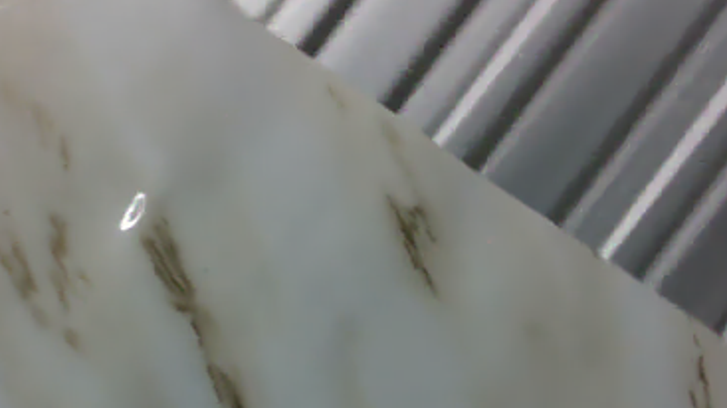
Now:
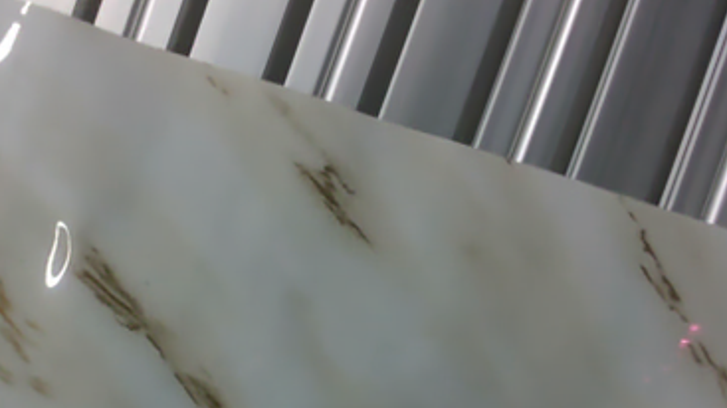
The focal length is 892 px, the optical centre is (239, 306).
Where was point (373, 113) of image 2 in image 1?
[476, 168]
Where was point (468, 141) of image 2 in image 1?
[560, 222]
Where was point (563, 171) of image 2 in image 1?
[641, 278]
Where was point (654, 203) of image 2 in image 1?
[718, 332]
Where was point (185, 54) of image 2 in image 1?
[312, 56]
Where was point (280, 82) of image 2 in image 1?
[396, 111]
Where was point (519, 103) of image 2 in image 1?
[620, 200]
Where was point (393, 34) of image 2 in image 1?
[518, 97]
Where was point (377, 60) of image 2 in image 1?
[495, 117]
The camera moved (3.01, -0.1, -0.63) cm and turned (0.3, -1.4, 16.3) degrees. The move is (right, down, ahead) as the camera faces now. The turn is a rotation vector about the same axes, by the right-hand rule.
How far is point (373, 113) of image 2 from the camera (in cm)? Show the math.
Same point in image 1: (476, 168)
Lens distortion: small
Corrected for the turn = (476, 168) rotated by (-0.3, 1.4, -16.3) degrees = (451, 108)
Disparity in x = 451 - 373 = 78 px
Pixels from centre = 451 - 239 = 212 px
Depth = (focal length * move right - pixels from centre * move ahead) / disparity = (892 * 3.01 - 212 * (-0.63)) / 78 = (2684.92 - (-133.56)) / 78 = 2818.48 / 78 = 36.1 cm
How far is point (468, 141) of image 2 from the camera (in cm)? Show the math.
Same point in image 1: (560, 222)
Lens distortion: small
Corrected for the turn = (560, 222) rotated by (-0.3, 1.4, -16.3) degrees = (548, 135)
Disparity in x = 548 - 468 = 80 px
Pixels from centre = 548 - 239 = 309 px
Depth = (focal length * move right - pixels from centre * move ahead) / disparity = (892 * 3.01 - 309 * (-0.63)) / 80 = (2684.92 - (-194.67)) / 80 = 2879.59 / 80 = 36.0 cm
